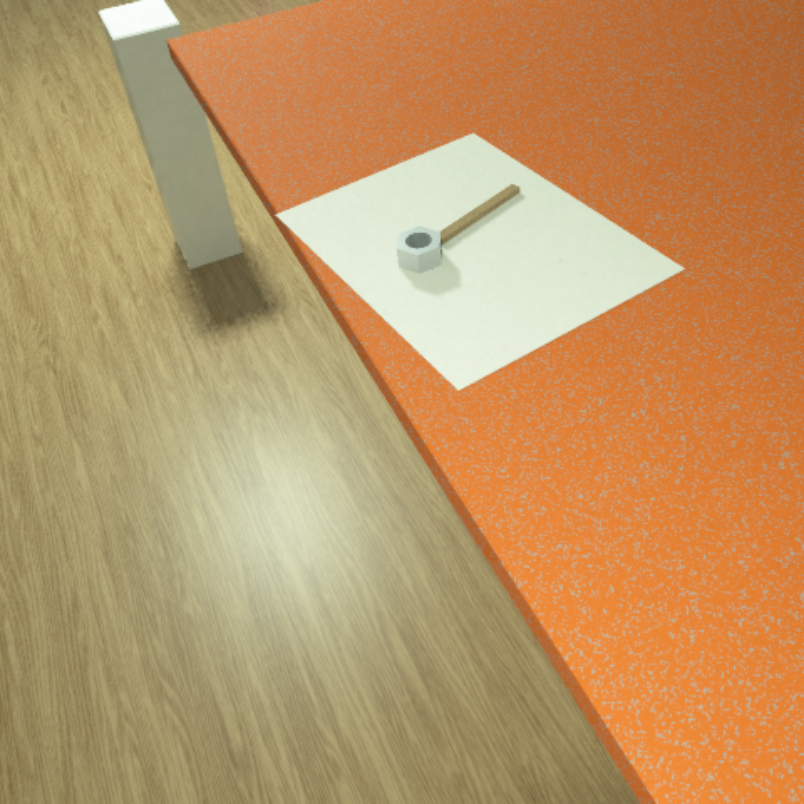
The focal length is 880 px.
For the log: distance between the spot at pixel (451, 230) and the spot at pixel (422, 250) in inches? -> 2.2
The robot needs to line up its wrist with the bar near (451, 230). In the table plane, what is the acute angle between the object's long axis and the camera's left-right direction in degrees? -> 45
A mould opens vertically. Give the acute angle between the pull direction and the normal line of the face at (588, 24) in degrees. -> 0
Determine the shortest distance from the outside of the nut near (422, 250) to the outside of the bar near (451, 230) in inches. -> 0.3
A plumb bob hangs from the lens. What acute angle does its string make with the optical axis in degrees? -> 45
